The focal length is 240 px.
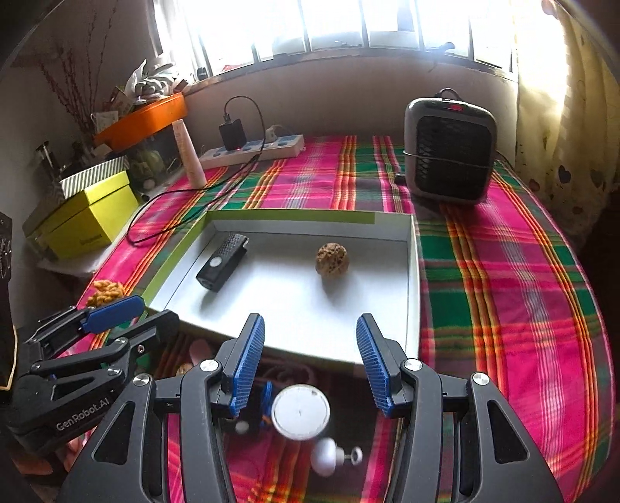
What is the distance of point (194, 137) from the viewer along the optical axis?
1.933 feet

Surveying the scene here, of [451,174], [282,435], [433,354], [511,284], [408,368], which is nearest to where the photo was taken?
[408,368]

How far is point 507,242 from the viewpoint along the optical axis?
20.9 cm

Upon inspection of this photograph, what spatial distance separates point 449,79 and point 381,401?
65.1 cm

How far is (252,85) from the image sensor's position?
480 mm

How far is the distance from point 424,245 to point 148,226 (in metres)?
0.430

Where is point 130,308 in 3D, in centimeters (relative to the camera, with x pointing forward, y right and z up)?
(14.8, -14.1, -3.9)

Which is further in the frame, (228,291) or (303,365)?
(228,291)

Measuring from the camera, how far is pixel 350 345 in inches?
6.70

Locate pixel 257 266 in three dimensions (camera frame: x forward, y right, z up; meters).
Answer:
(0.242, -0.052, -0.007)

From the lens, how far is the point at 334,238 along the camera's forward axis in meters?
0.251

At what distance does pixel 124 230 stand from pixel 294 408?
18.94 inches

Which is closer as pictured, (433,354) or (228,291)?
(433,354)

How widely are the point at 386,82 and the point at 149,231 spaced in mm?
591

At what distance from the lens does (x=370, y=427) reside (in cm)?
12.6

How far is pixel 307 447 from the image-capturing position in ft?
0.400

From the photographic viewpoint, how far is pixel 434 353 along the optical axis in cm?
15.2

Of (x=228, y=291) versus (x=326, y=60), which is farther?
(x=326, y=60)

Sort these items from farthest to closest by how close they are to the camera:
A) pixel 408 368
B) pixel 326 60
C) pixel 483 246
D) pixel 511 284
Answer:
pixel 326 60 > pixel 483 246 > pixel 511 284 > pixel 408 368

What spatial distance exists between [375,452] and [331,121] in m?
0.620

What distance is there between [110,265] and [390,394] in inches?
17.26

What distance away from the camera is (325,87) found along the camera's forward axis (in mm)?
464

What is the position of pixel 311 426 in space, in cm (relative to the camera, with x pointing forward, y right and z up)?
(10.9, 0.2, -9.3)
